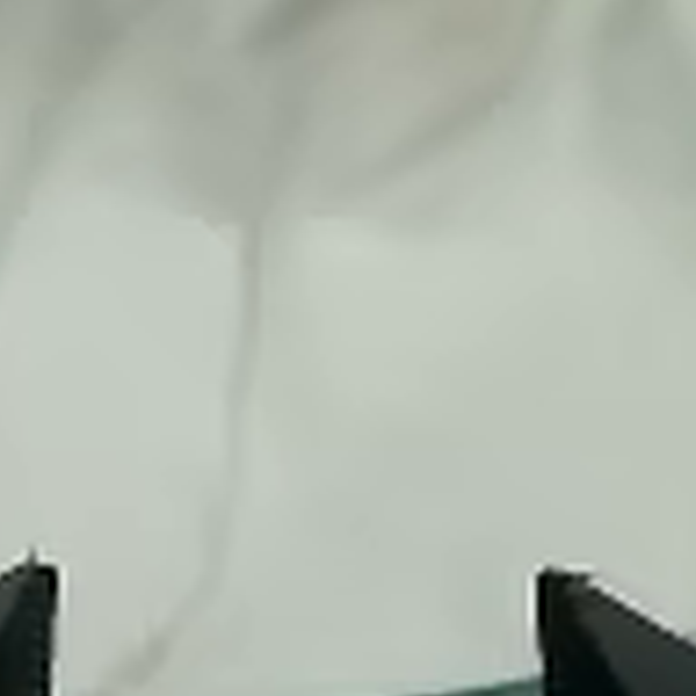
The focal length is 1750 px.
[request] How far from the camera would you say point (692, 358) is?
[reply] Somewhere near 14.2 inches.
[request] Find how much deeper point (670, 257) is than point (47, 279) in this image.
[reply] Just about 3.3 inches.
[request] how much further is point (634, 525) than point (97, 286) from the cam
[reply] Something like 4.0 inches.
